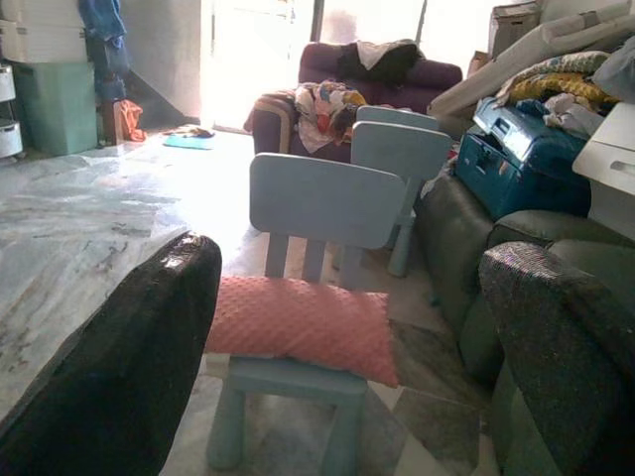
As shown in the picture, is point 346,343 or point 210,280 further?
point 346,343

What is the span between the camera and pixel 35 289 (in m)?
1.31

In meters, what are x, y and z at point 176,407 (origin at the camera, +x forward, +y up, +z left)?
(0.076, -0.034, 0.027)

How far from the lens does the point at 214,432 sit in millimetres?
871

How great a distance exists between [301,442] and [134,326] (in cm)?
103.4

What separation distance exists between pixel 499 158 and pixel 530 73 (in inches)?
14.47

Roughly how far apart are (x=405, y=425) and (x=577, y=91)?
42.48 inches

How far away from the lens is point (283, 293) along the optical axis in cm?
87.5

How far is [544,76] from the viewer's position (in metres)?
1.32

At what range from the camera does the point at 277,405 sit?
1.05 meters

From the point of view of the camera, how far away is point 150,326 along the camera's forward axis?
64mm

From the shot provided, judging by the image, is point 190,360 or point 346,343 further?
point 346,343

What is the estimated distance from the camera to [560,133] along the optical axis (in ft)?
3.73

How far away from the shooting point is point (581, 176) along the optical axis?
105.8cm

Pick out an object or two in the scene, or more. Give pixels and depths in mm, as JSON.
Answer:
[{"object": "pillow", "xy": [303, 324], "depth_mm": 801}]

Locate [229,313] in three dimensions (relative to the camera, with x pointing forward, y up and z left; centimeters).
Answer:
(81.3, -17.0, 18.1)

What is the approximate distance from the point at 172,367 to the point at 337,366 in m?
0.76

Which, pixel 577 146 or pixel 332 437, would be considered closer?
pixel 332 437
